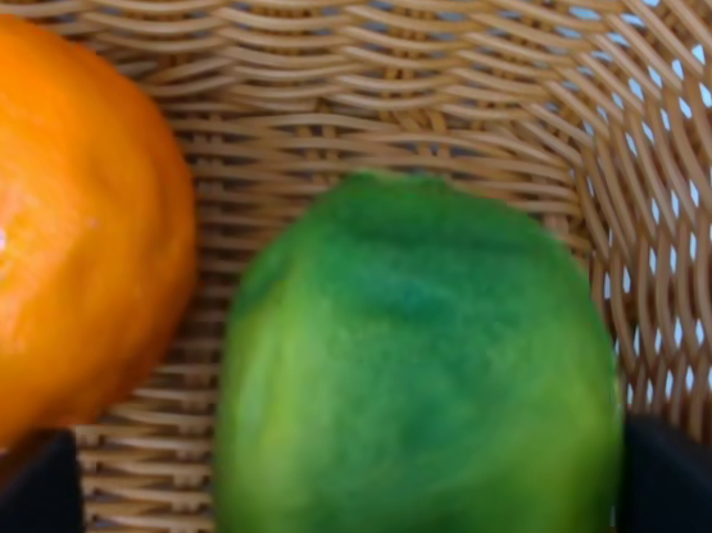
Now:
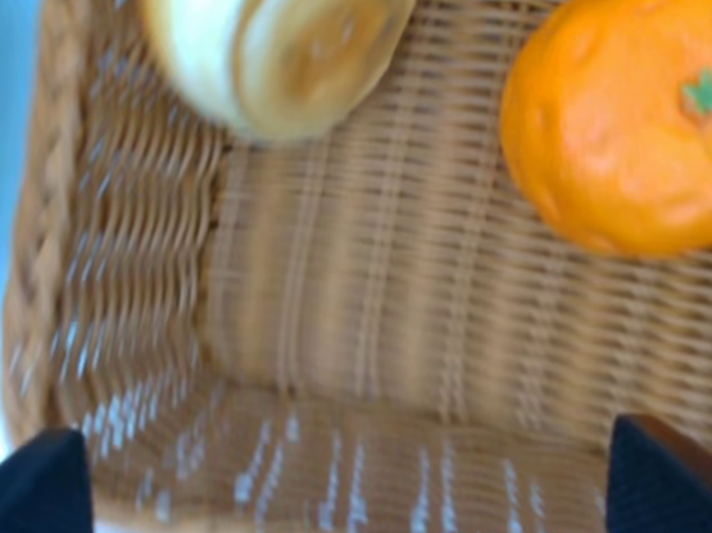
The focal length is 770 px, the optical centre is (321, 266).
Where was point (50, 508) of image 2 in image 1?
on the gripper
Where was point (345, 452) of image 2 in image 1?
out of view
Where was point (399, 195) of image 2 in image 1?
out of view
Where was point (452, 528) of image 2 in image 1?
out of view
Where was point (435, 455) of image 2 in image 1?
out of view
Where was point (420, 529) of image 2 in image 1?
out of view
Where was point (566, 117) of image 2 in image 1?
out of view
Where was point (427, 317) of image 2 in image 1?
out of view
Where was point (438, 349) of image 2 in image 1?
out of view
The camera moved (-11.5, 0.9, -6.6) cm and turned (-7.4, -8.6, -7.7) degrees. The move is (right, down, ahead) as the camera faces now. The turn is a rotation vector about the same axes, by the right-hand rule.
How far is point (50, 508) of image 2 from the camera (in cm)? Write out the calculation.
Match in image 1: it moves with the camera, so can't triangulate
Depth ≈ 10.4 cm
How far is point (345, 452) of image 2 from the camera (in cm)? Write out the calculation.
Match in image 1: out of view, so can't triangulate
Depth ≈ 22.2 cm
